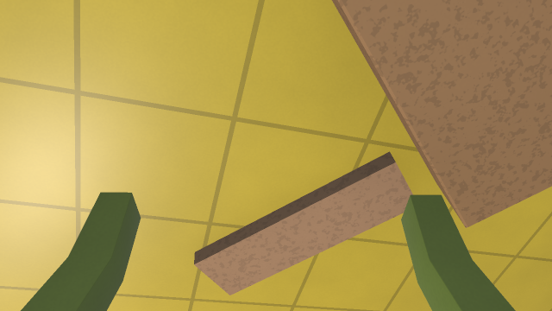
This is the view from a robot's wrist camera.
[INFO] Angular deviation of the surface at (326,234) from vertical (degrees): 90
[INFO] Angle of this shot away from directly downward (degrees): 36
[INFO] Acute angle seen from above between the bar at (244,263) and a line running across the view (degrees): 31
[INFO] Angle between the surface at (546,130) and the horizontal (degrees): 0
